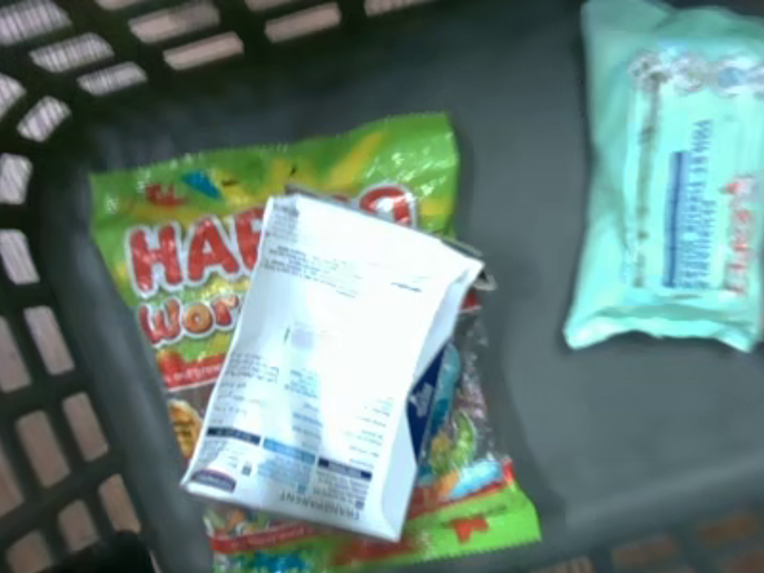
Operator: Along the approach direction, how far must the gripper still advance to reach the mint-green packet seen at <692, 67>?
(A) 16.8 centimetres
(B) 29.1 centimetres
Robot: (A)
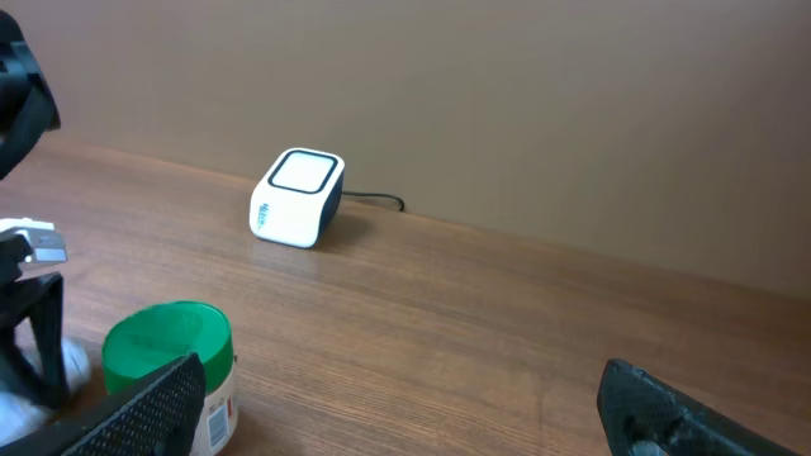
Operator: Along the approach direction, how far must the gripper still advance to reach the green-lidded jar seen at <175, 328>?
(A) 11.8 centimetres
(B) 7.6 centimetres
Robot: (A)
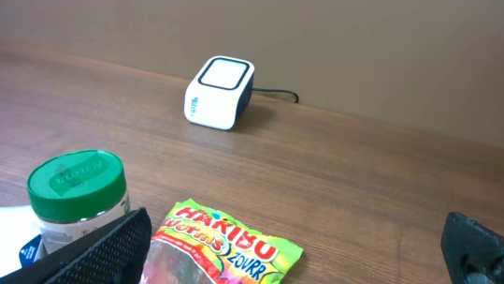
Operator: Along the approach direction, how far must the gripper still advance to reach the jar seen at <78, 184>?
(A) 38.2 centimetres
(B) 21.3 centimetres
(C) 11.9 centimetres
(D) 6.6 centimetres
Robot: (C)
